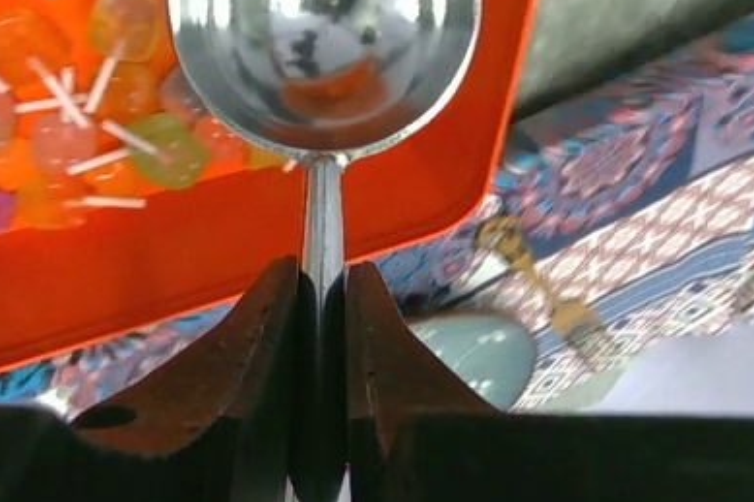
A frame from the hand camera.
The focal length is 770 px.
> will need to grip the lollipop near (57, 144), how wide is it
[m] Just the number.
0.018
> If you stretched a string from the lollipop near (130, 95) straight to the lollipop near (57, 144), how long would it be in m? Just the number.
0.027
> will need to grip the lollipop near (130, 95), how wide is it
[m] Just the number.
0.017
